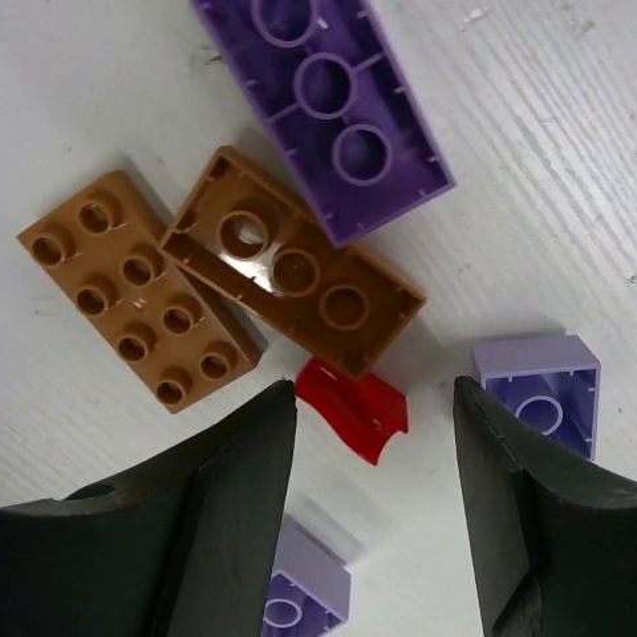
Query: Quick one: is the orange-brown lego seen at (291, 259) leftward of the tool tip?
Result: yes
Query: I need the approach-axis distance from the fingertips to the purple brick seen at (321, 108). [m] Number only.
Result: 0.026
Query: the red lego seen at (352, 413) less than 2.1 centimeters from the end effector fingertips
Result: yes
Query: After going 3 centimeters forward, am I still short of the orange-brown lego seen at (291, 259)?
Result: no
